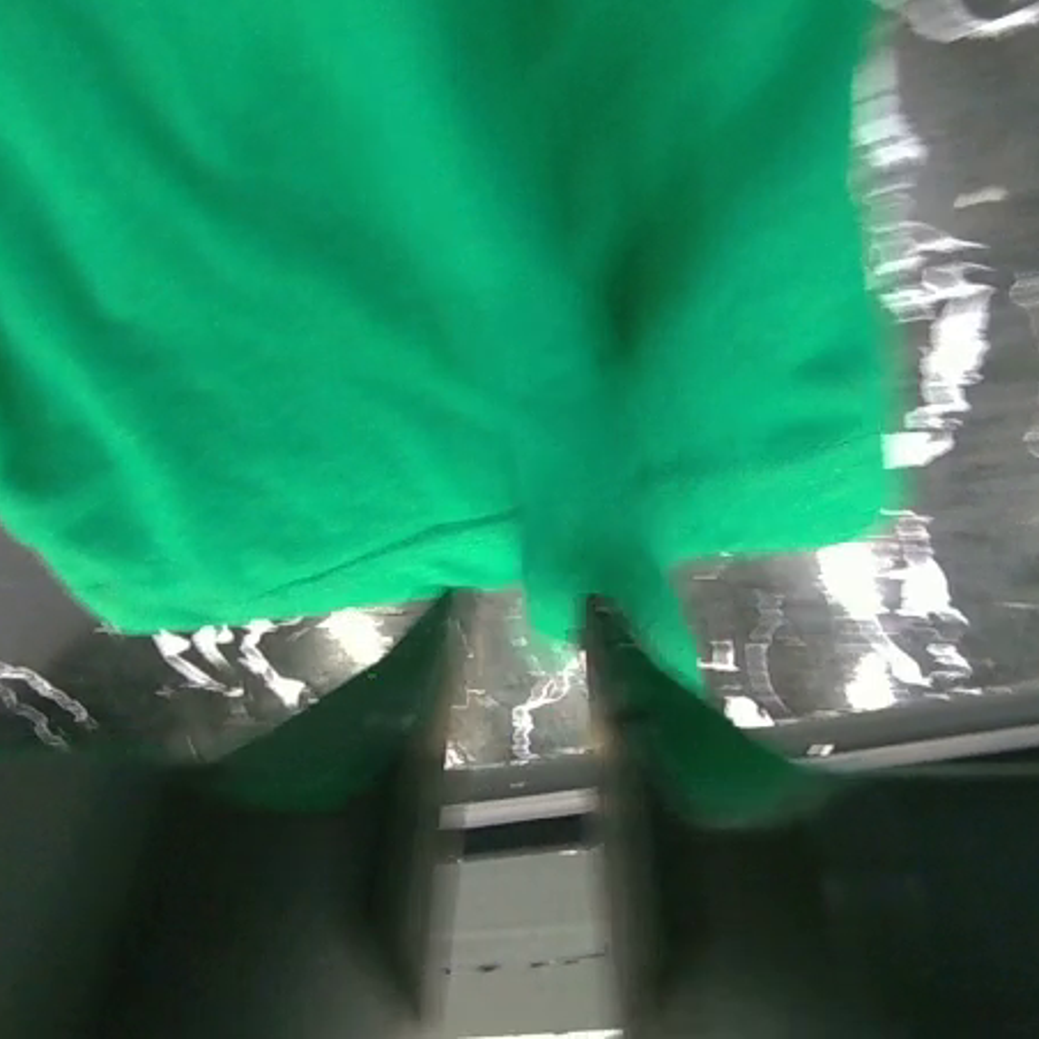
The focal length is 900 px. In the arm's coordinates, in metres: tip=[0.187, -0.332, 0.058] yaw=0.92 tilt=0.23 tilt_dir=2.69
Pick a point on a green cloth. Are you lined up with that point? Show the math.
Green cloth: at (329, 270)
Spot straight below the gripper: (532, 505)
Gap right in the picture ≈ -0.036 m
Gap up in the picture ≈ 0.043 m
Picture right, in the arm's axes = (cos(yaw), sin(yaw)) = (cos(0.92), sin(0.92)) = (0.606, 0.796)
Picture up, in the arm's axes = (-sin(yaw), cos(yaw)) = (-0.796, 0.606)
Move = gap right × picture right + gap up × picture up = -0.036 × (0.606, 0.796) + 0.043 × (-0.796, 0.606) = (-0.056, -0.003) m
Goal = tip + move = (0.187, -0.332) + (-0.056, -0.003) = (0.131, -0.335) m
Length of the move = √((-0.056)² + (-0.003)²) = 0.056 m
Lined up (within 0.02 m)? 0.056 ≥ 0.02, so no
